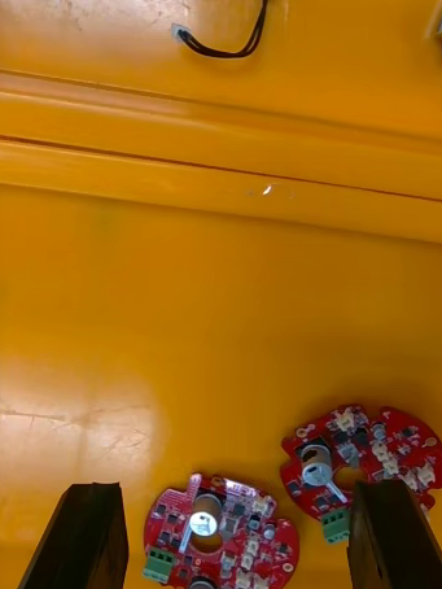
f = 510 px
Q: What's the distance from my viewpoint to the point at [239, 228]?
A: 10 inches
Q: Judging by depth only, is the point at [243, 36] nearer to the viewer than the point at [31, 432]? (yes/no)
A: Yes
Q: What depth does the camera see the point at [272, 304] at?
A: 10 inches
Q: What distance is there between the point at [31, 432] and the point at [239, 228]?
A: 6 inches
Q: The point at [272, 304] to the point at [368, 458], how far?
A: 4 inches
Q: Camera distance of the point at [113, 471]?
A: 12 inches
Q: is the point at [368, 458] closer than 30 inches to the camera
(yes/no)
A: Yes
